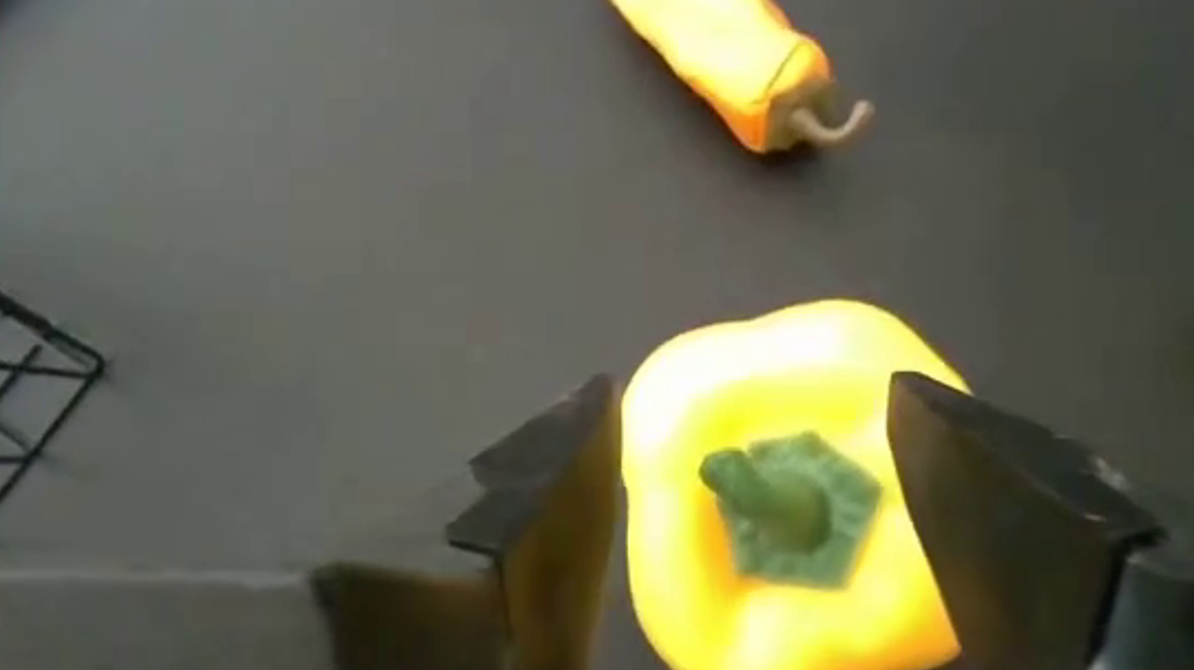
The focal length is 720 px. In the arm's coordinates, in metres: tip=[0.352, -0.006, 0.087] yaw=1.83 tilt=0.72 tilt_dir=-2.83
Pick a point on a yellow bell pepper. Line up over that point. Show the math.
Yellow bell pepper: pixel (779, 494)
Going straight down, the gripper lands at: (746, 436)
Error right in the image ≈ 0.006 m
Error up in the image ≈ -0.010 m
Image right, in the arm's axes = (cos(yaw), sin(yaw)) = (cos(1.83), sin(1.83)) = (-0.256, 0.967)
Image up, in the arm's axes = (-sin(yaw), cos(yaw)) = (-0.967, -0.256)
Move = error right * image right + error up * image up = 0.006 * (-0.256, 0.967) + (-0.010) * (-0.967, -0.256) = (0.008, 0.008) m
Target = tip + move = (0.352, -0.006) + (0.008, 0.008) = (0.360, 0.002) m
Distance to move = sqrt(0.008^2 + 0.008^2) = 0.011 m
Lined up already (within 0.02 m)? 0.011 < 0.02, so yes
